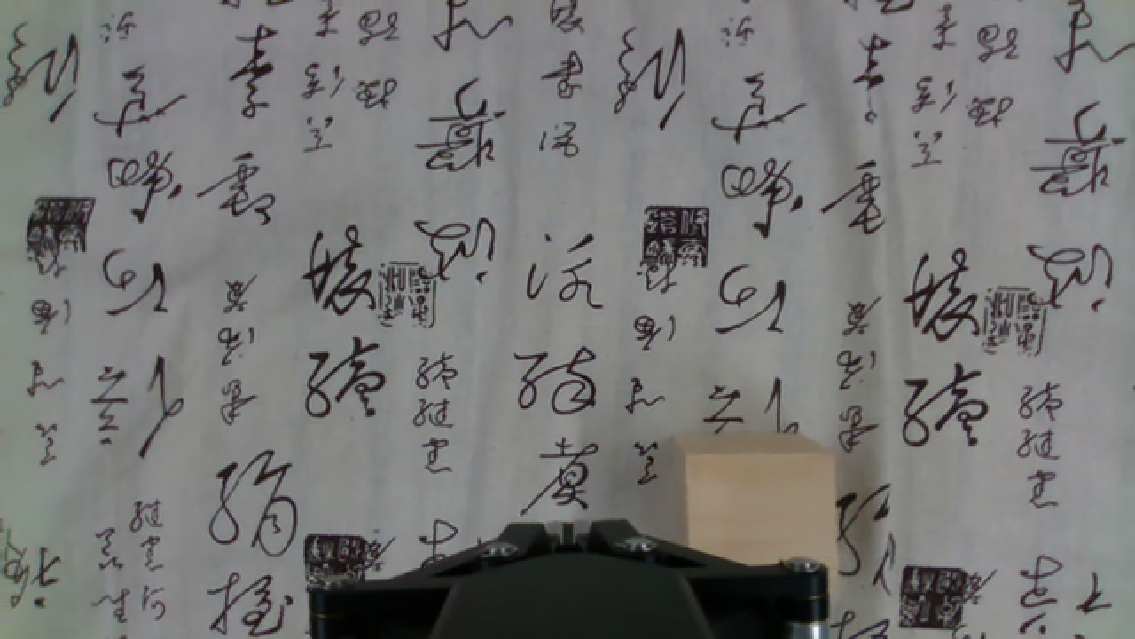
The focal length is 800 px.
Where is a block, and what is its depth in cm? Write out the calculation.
Pixel: (754, 478)
Edges: (677, 515), (835, 511)
Size in the image = √((835 − 677)² + (515 − 511)²) = 158 px
Actual size ≈ 6.4 cm
Distance = focal length × actual size ÷ size in the image = 800 × 6.4 ÷ 158 = 32.4 cm
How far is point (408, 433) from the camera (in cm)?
39.0
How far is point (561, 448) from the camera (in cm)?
38.8
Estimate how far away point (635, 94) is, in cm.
38.2
